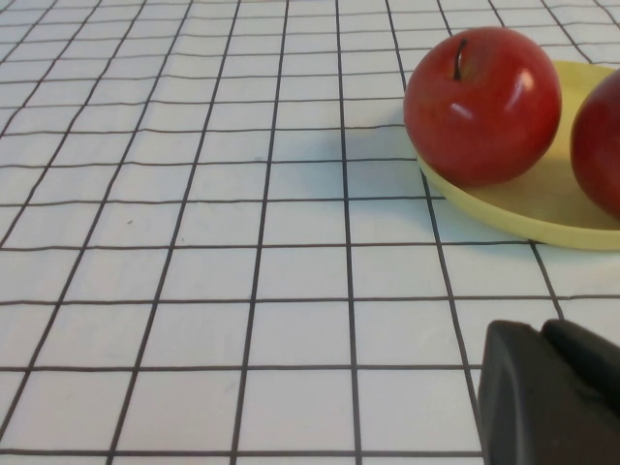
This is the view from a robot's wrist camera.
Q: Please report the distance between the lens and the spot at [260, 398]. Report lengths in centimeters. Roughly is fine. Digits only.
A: 25
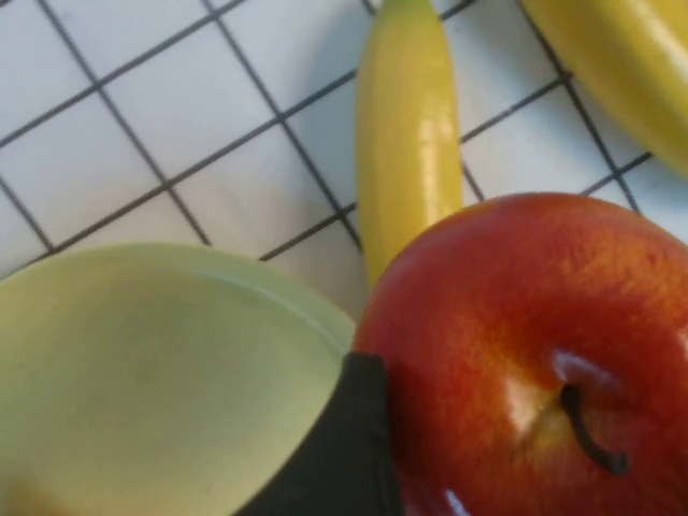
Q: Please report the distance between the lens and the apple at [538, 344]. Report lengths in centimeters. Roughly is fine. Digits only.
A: 10
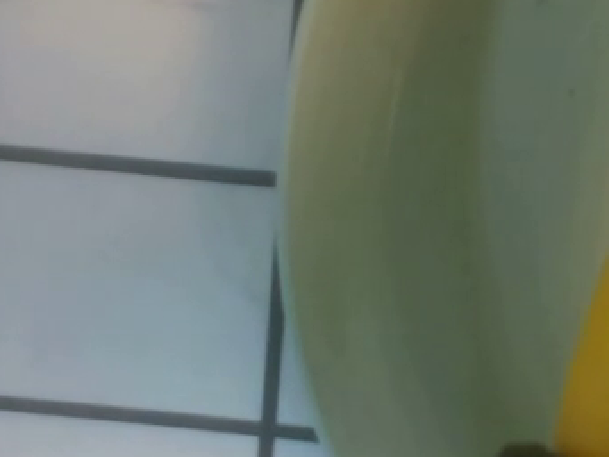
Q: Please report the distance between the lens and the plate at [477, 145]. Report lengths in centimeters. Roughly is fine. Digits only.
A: 17
